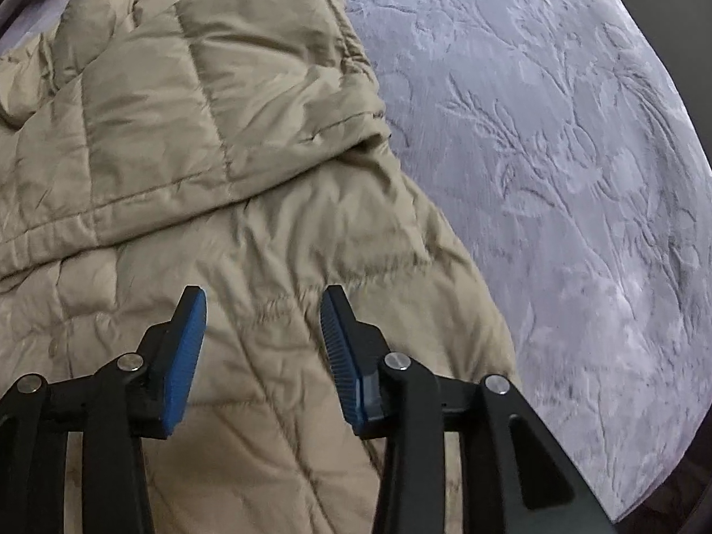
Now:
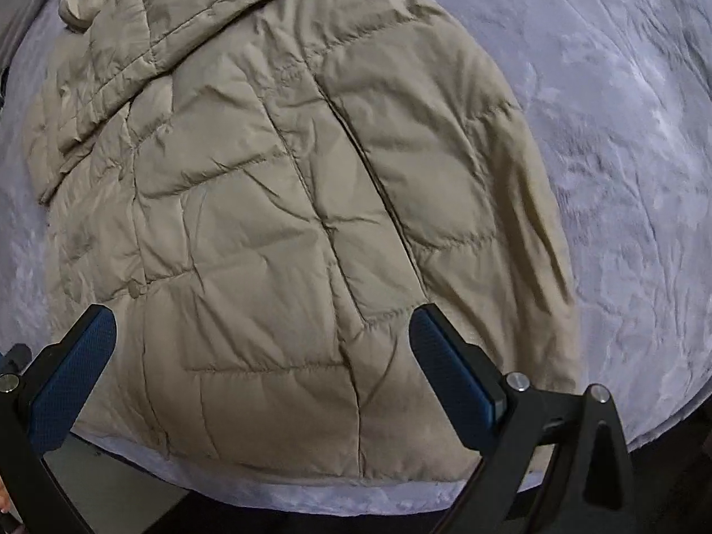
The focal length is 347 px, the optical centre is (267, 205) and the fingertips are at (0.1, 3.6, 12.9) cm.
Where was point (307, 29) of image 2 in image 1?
[305, 257]
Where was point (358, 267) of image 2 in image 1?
[340, 510]
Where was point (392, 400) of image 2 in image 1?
out of view
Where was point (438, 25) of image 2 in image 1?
[460, 281]
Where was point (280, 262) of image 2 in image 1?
[259, 503]
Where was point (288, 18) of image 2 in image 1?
[281, 235]
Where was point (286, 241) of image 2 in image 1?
[266, 486]
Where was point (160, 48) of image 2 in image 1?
[104, 216]
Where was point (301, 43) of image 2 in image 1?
[294, 274]
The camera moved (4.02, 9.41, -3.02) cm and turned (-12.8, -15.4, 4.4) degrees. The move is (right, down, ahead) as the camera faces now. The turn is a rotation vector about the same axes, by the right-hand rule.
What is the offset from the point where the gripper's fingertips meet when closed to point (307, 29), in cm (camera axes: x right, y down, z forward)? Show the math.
Same point in image 1: (305, 257)
Lens distortion: too large to triangulate
Depth by eye ≈ 19.4 cm
Right of the camera ≈ 2.5 cm
Down from the camera ≈ -10.9 cm
From the fingertips = (right, down, depth) - fingertips = (2.5, -10.9, 19.4) - (0.1, 3.6, 12.9) = (2.4, -14.5, 6.5) cm
Between the fingers? no
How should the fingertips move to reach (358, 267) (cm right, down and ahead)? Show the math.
Same point in image 1: (340, 510)
Lens distortion: too large to triangulate
Depth by eye ≈ 17.3 cm
Right of the camera ≈ 4.7 cm
Down from the camera ≈ 3.2 cm
From the fingertips = (right, down, depth) - fingertips = (4.7, 3.2, 17.3) - (0.1, 3.6, 12.9) = (4.6, -0.4, 4.4) cm
Between the fingers? no
